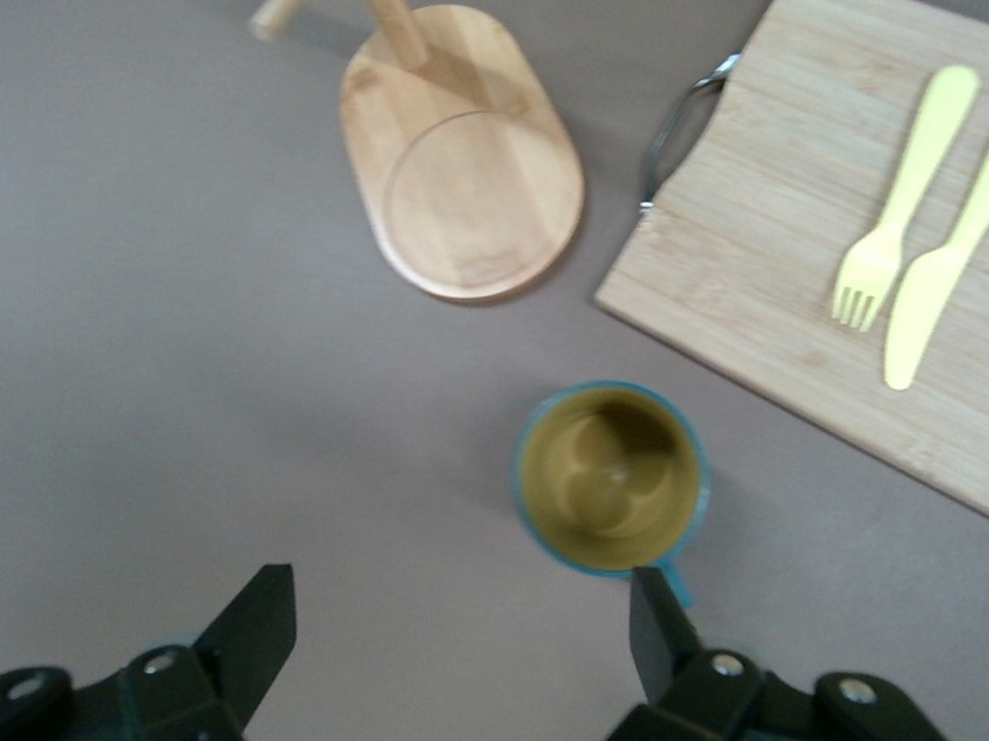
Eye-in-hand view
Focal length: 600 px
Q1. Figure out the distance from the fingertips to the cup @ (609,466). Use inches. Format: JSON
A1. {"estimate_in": 7}

